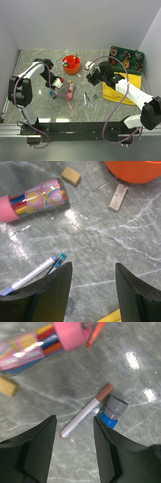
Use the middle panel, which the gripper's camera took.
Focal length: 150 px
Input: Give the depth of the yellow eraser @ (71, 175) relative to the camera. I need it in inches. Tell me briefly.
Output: The distance between the lens and the yellow eraser @ (71, 175) is 11.5 in.
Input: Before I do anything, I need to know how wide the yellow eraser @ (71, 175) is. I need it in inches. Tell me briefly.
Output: The width of the yellow eraser @ (71, 175) is 1.0 in.
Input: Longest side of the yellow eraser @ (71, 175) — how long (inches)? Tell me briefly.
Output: Judging from the image, the yellow eraser @ (71, 175) is about 1.4 in long.
